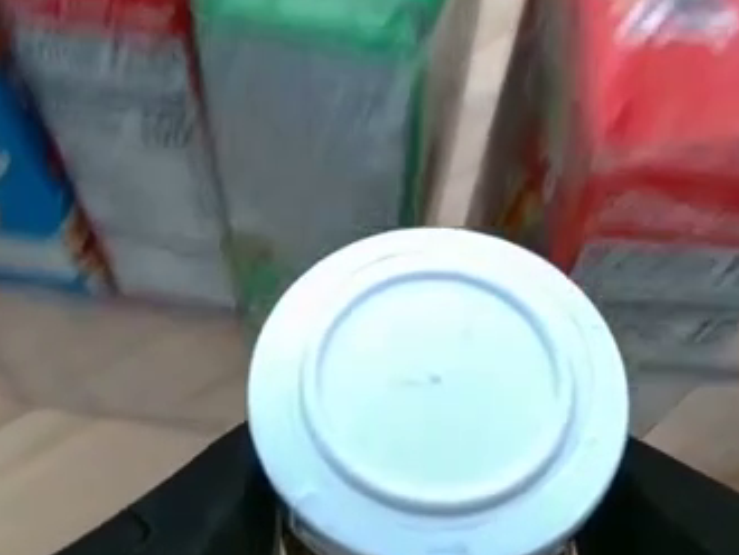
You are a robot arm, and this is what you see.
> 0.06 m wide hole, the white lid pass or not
yes
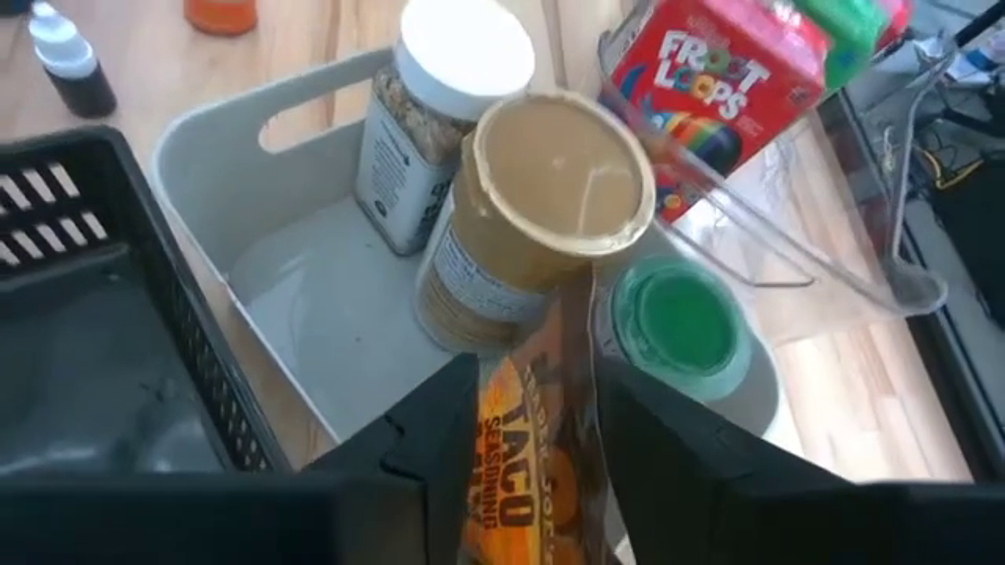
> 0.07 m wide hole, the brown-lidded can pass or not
yes
